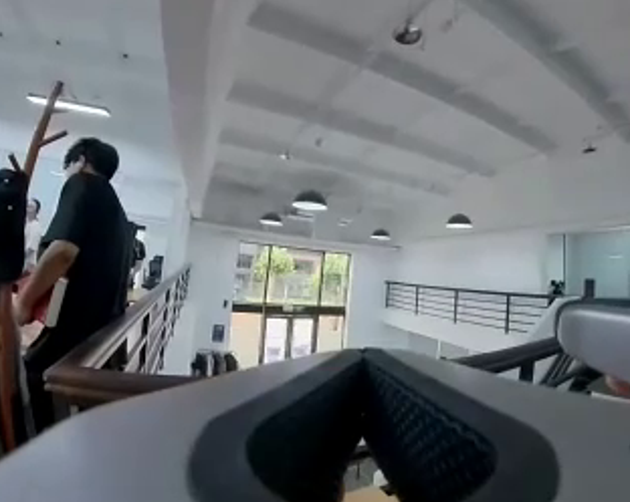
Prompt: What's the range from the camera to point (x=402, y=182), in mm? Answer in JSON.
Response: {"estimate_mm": 5966}

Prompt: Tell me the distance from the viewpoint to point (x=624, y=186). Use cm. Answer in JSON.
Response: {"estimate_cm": 335.4}

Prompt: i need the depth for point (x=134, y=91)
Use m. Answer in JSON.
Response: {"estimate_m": 3.854}

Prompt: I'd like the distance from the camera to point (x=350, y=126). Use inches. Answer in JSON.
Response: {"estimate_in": 172.8}

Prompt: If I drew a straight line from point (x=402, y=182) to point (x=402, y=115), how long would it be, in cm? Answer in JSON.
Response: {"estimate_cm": 202.8}

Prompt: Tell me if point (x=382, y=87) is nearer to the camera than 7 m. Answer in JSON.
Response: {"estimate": true}

